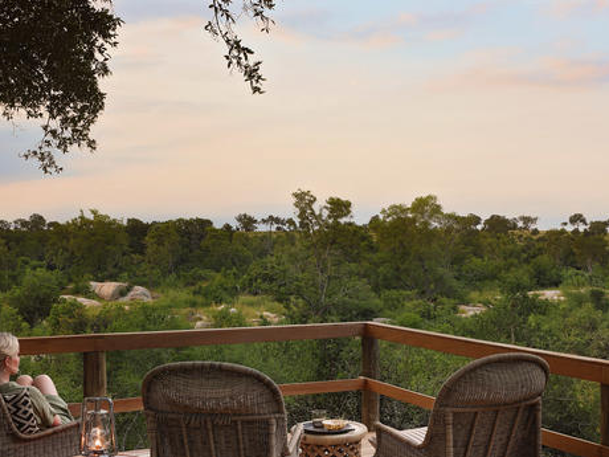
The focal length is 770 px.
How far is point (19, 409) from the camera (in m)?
3.658
